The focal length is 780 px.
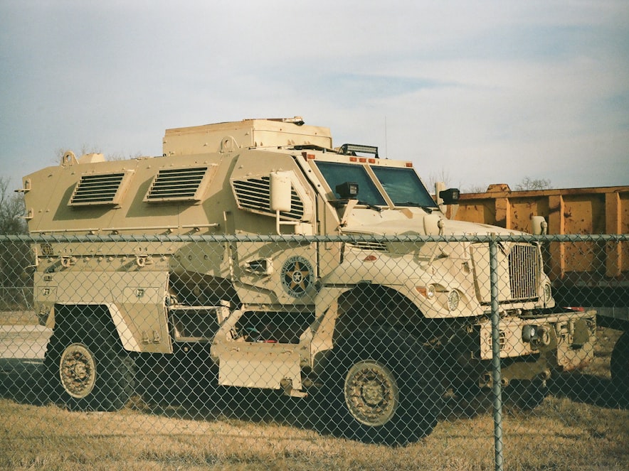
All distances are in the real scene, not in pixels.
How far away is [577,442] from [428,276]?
1.89 meters

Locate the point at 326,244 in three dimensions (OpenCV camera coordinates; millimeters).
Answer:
(116, 92, 7695)

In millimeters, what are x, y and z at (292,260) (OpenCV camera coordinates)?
(-220, 253, 7877)

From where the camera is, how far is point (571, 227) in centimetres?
942

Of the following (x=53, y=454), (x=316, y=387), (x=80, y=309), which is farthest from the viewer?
(x=80, y=309)

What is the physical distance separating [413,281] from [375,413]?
1.22 m

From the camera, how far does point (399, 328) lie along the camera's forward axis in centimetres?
716

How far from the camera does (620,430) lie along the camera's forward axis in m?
7.08

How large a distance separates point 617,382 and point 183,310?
4919mm

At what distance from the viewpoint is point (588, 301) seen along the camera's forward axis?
9.23m

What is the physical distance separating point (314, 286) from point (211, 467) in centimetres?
227

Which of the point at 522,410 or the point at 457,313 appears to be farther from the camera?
the point at 522,410

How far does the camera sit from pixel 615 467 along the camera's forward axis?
5.75 metres

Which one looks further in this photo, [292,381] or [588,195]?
[588,195]

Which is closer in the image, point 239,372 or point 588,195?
point 239,372

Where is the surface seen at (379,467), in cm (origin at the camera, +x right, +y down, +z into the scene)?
(50, 178, 594)

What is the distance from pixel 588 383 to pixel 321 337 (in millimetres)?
4047

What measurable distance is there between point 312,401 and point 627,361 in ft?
11.8

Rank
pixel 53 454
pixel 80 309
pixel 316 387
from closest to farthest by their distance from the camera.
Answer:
pixel 53 454 < pixel 316 387 < pixel 80 309

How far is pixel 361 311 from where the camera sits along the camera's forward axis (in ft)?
24.2

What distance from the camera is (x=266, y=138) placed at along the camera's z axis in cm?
908

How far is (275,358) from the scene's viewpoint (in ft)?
24.9

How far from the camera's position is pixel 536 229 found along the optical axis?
330 inches
